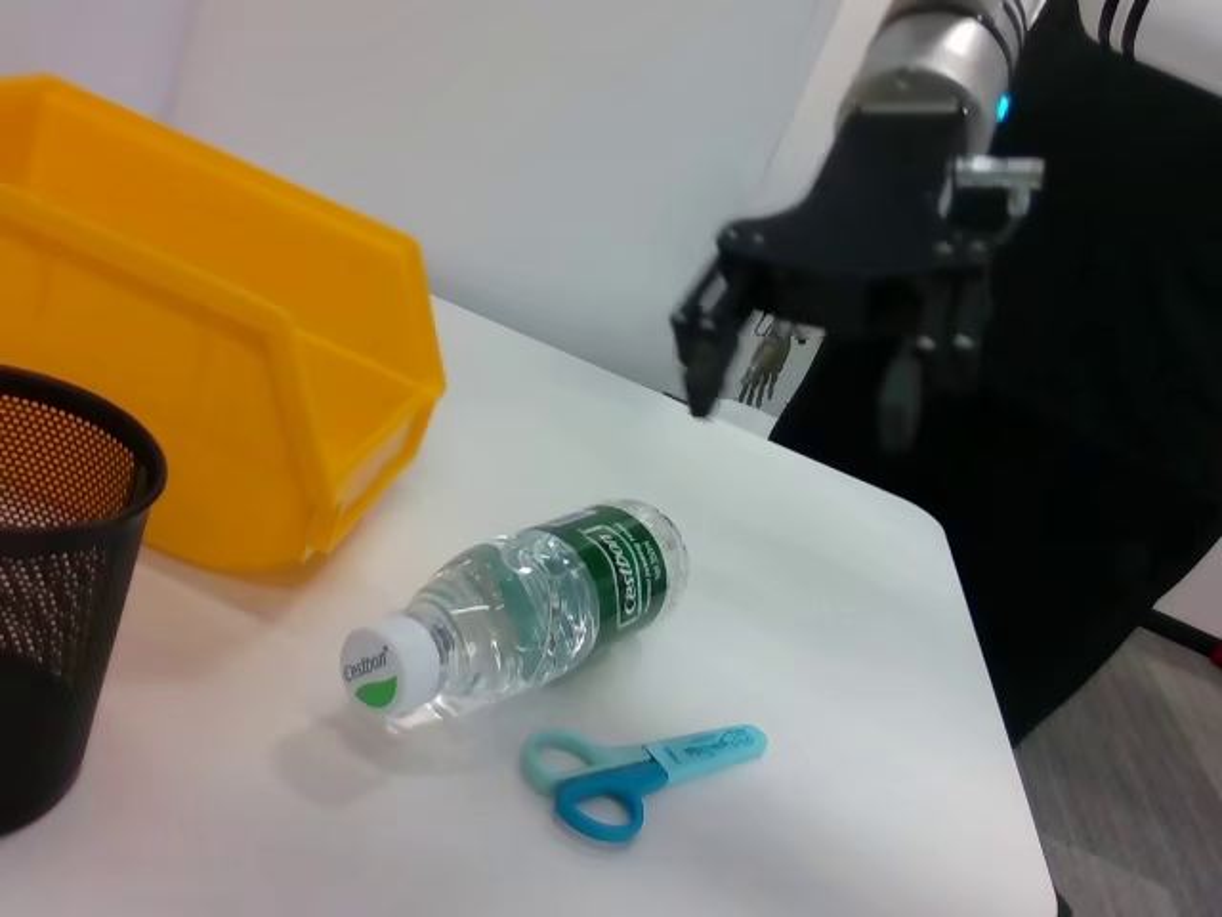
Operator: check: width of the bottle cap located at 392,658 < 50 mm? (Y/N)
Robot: Y
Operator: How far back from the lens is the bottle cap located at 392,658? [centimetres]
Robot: approximately 38.5 cm
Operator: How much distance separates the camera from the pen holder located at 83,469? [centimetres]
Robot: approximately 33.6 cm
